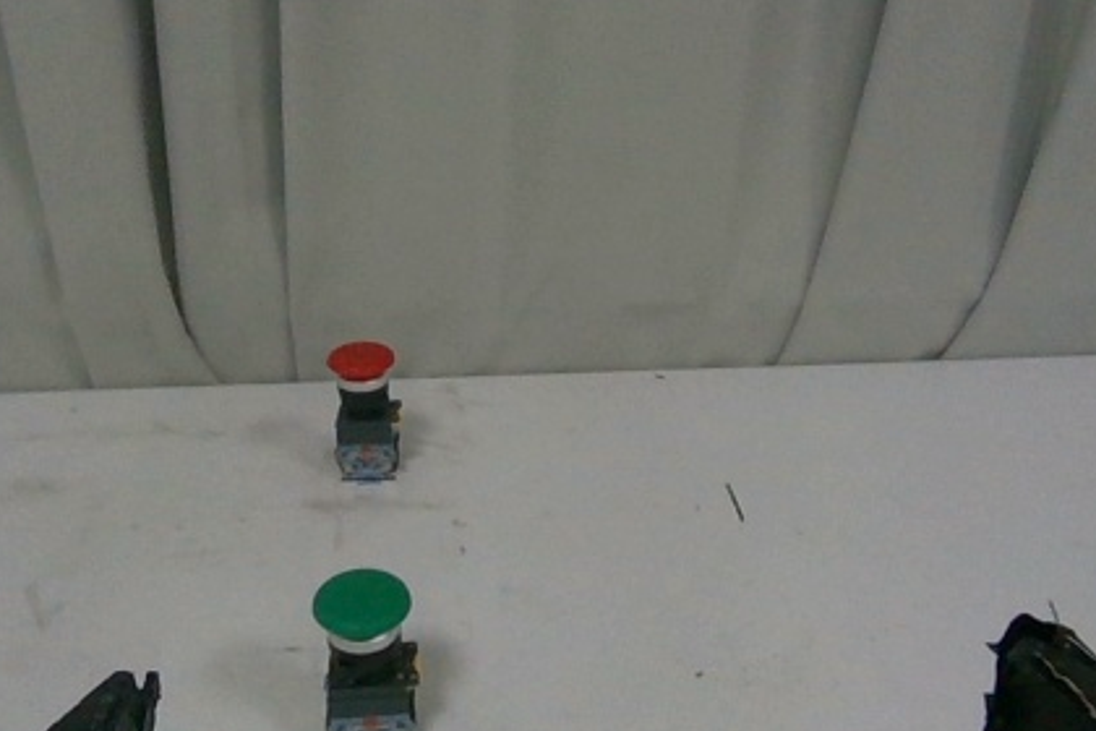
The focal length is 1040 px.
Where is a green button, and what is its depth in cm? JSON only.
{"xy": [361, 606], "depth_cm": 40.1}
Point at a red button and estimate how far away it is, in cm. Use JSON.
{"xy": [361, 364], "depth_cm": 58.2}
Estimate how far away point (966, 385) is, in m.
0.698
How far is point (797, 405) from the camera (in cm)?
67.9
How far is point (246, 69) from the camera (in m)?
0.585
